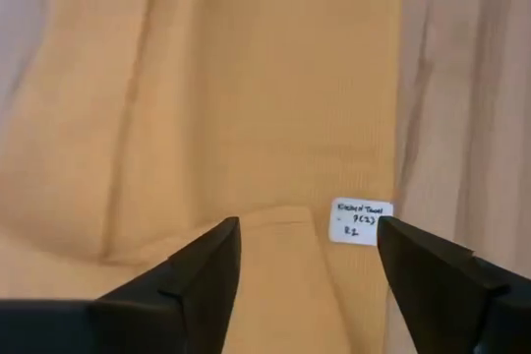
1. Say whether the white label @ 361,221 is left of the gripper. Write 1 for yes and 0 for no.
0
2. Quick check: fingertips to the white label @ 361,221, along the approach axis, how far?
Roughly 5.2 inches.
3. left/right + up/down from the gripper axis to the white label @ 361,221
Right 2.2 inches, down 2.5 inches.
